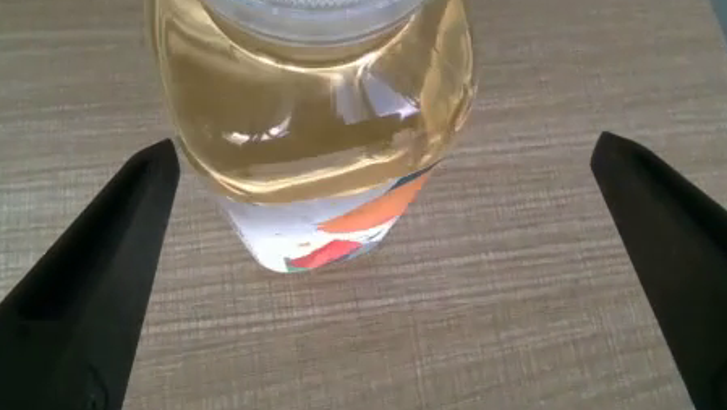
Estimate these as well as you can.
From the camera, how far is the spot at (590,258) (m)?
0.233 m
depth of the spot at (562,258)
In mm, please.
231 mm
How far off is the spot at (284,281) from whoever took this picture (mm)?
217 mm
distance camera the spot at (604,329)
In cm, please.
22.8 cm
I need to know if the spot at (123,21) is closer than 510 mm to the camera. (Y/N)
Y
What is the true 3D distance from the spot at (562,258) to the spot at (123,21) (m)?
0.218 m
